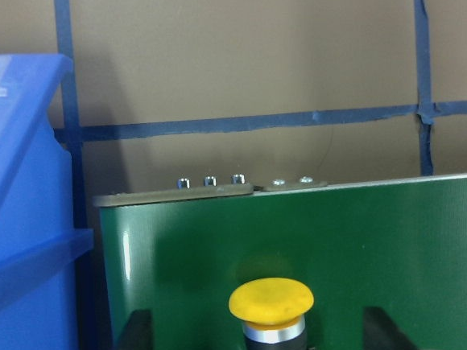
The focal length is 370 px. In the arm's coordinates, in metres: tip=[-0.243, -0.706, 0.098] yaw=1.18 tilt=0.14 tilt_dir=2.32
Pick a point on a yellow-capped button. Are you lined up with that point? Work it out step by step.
Yellow-capped button: at (273, 300)
Where the gripper would land: (251, 310)
Error right in the picture ≈ 0.011 m
Error up in the picture ≈ 0.005 m
Picture right, in the arm's axes = (cos(yaw), sin(yaw)) = (cos(1.18), sin(1.18)) = (0.381, 0.925)
Picture up, in the arm's axes = (-sin(yaw), cos(yaw)) = (-0.925, 0.381)
Move = error right · picture right + error up · picture up = 0.011 · (0.381, 0.925) + 0.005 · (-0.925, 0.381) = (0.000, 0.012) m
Target = tip + move = (-0.243, -0.706) + (0.000, 0.012) = (-0.243, -0.694) m
Length of the move = √(0.000² + 0.012²) = 0.012 m
Lined up (within 0.02 m)? 0.012 < 0.02, so yes
